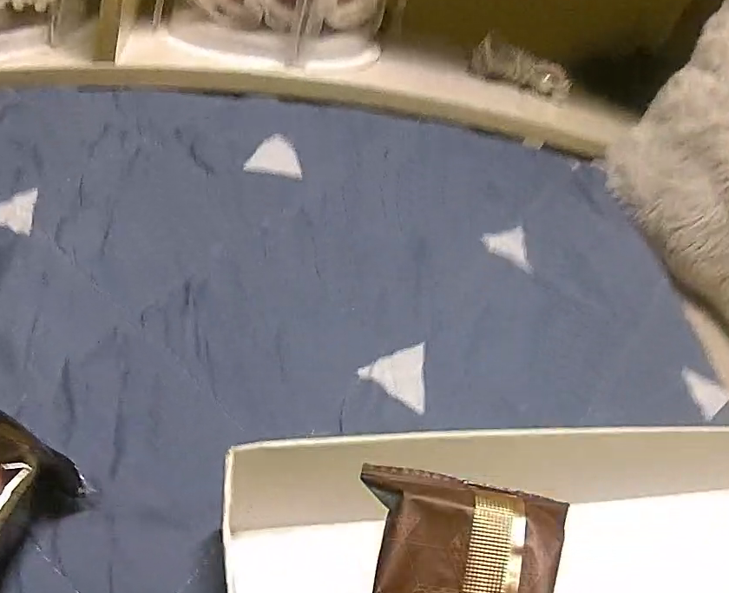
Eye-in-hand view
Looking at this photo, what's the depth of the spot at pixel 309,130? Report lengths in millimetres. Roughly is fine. around 437 mm
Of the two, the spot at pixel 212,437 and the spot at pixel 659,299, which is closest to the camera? the spot at pixel 212,437
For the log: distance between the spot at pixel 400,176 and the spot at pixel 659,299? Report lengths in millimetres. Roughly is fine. around 194 mm
